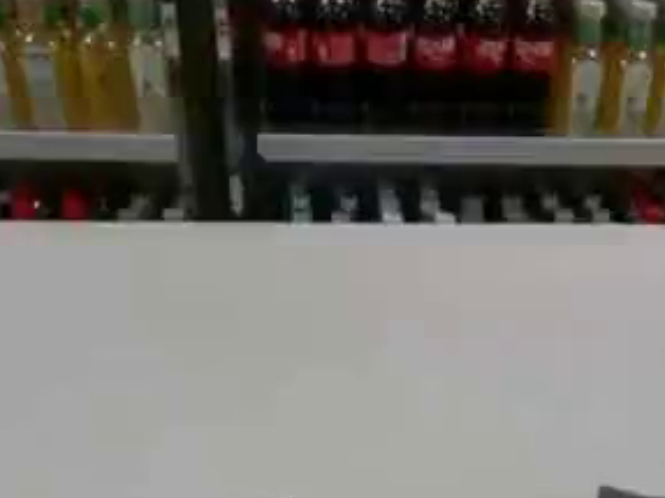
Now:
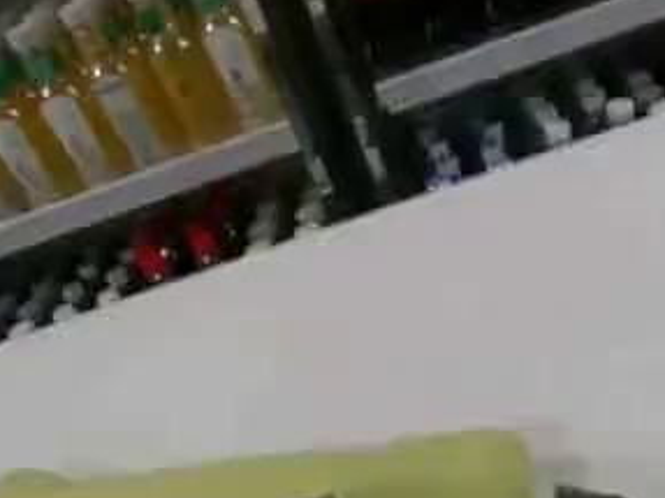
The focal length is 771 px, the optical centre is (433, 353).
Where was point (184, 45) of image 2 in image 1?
[111, 46]
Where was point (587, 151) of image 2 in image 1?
[345, 231]
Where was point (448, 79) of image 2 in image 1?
[316, 150]
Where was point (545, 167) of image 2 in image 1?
[314, 232]
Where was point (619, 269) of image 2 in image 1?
[314, 301]
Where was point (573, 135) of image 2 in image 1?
[404, 226]
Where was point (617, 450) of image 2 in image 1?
[250, 383]
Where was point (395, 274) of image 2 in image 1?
[184, 264]
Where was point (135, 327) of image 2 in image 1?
out of view
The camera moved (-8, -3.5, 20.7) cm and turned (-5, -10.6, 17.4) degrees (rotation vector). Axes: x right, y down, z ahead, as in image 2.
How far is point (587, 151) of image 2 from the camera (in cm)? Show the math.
Same point in image 1: (345, 231)
Lens distortion: small
Without the rotation = (345, 231) rotated by (5, 10.6, -17.4) degrees = (443, 174)
Disparity in x = 443 - 587 = -144 px
Pixels from centre = 443 - 433 = 10 px
Depth = (focal length × move right - pixels from centre × move ahead) / disparity = (771 × (-8) - 10 × 20.7) / (-144) = (-6168 - 207) / (-144) = -6375 / (-144) = 44.3 cm
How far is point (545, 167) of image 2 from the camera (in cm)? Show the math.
Same point in image 1: (314, 232)
Lens distortion: small
Without the rotation = (314, 232) rotated by (5, 10.6, -17.4) degrees = (414, 185)
Disparity in x = 414 - 545 = -131 px
Pixels from centre = 414 - 433 = -19 px
Depth = (focal length × move right - pixels from centre × move ahead) / disparity = (771 × (-8) - (-19) × 20.7) / (-131) = (-6168 - (-393.3)) / (-131) = -5774.7 / (-131) = 44.1 cm
